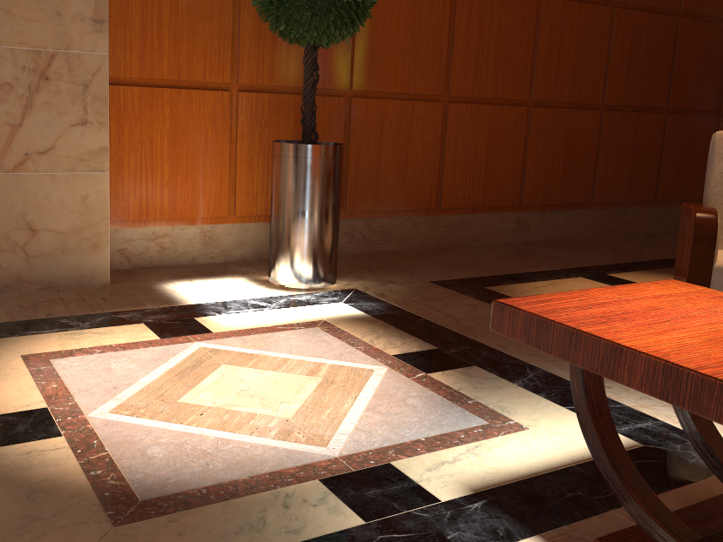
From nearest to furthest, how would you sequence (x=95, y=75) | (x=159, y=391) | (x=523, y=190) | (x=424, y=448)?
(x=424, y=448), (x=159, y=391), (x=95, y=75), (x=523, y=190)

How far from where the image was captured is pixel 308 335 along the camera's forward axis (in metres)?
3.39

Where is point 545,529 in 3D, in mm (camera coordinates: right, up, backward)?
(455, -639, -1950)

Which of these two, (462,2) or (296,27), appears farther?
(462,2)

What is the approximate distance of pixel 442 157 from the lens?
5497mm

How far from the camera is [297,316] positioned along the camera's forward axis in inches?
145

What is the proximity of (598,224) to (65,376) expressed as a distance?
4.94m

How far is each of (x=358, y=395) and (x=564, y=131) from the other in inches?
157

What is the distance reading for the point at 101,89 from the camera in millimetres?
3815

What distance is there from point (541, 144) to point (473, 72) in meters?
0.89

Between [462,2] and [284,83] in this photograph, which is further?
[462,2]

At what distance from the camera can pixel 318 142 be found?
443cm

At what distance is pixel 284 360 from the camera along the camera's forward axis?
3.05 m

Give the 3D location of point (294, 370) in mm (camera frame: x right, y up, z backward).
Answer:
(-255, -379, -2953)

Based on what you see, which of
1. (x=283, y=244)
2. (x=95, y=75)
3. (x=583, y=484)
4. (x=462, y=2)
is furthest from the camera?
(x=462, y=2)

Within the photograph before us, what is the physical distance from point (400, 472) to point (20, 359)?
1.57 meters

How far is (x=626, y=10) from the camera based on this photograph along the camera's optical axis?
6.15 m

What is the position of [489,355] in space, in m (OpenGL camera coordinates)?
(0.53, -0.35, -3.27)

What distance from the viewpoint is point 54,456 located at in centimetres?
215

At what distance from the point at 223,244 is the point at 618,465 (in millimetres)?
3259

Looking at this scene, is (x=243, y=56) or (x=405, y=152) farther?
(x=405, y=152)

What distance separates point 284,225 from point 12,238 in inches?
54.1

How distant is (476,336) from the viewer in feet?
11.6
